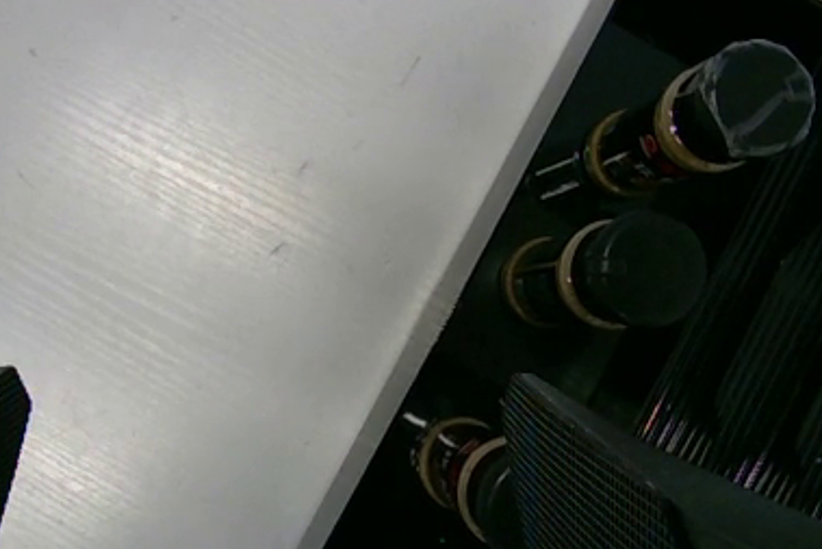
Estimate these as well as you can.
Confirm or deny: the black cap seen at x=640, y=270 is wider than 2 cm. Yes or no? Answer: Yes.
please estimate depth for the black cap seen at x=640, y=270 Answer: Somewhere near 28.0 cm.
